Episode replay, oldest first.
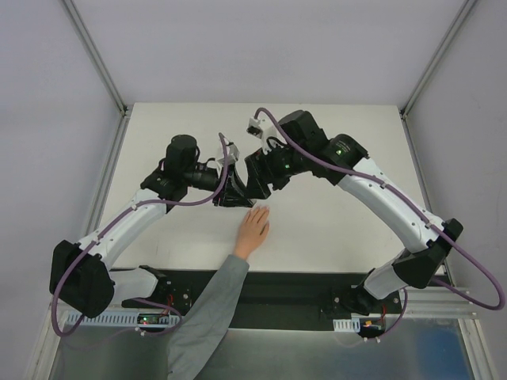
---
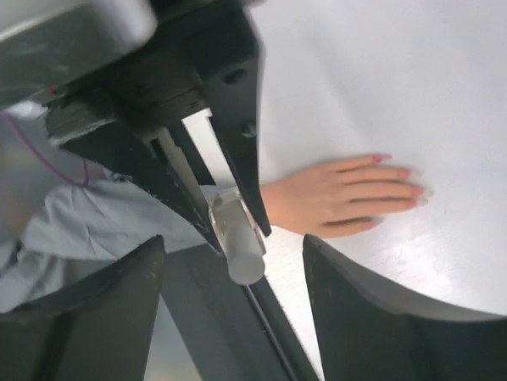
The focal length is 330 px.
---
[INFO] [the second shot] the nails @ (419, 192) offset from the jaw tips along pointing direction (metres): 0.155
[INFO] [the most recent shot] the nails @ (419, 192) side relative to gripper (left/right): right
